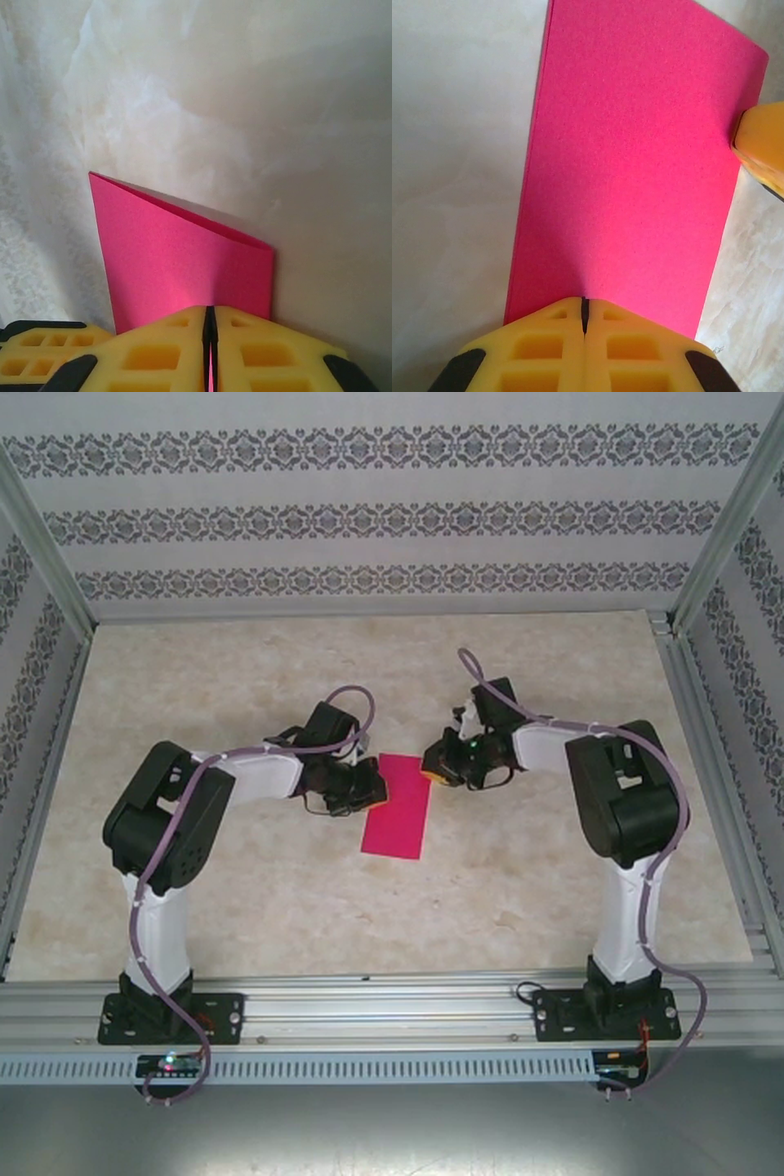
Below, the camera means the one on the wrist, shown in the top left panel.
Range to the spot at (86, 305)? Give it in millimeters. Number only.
199

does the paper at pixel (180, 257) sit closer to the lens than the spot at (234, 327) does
no

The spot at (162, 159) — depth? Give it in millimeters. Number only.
98

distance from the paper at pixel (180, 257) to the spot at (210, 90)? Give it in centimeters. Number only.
5.3

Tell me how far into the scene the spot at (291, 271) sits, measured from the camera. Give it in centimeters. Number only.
7.3

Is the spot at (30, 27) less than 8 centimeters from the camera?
no

